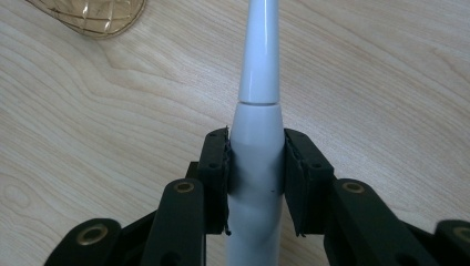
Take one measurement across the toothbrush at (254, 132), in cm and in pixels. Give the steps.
True span ~ 1.9 cm
Edges: (231, 132), (283, 134)
Span in pixels = sqrt((283 - 231)**2 + (134 - 132)**2) = 52 px
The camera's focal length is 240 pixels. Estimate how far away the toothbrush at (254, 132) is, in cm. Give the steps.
Distance from the camera = focal length * true span / span in pixels = 240 * 1.9 / 52 = 8.8 cm
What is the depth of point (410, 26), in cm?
15.2
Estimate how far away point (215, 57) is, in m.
0.17
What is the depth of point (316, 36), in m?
0.16
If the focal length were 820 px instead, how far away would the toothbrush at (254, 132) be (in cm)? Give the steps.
Distance from the camera = focal length * true span / span in pixels = 820 * 1.9 / 52 = 30.0 cm
